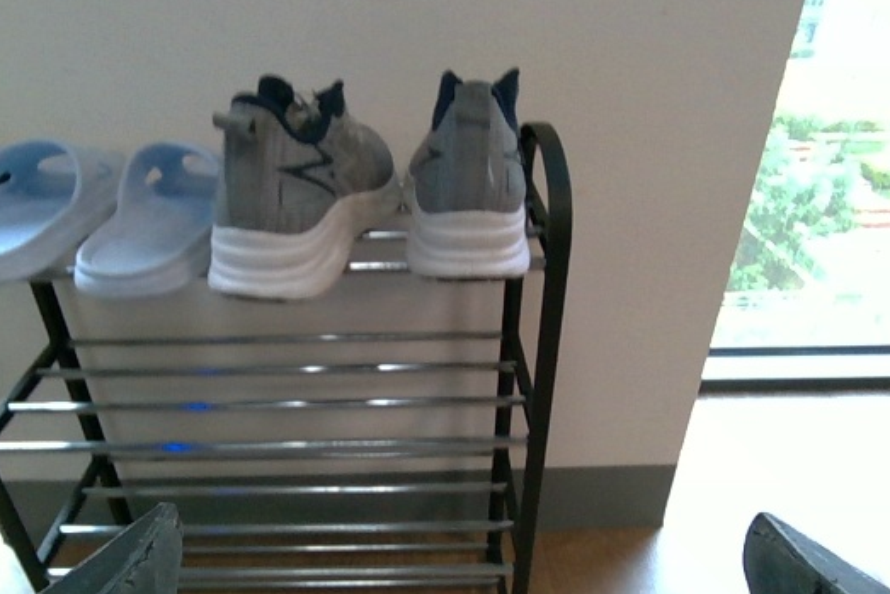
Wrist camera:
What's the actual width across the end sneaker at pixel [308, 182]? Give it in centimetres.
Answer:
About 12.1 centimetres across.
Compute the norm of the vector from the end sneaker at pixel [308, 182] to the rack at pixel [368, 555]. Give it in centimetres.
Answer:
Close to 53.7 centimetres.
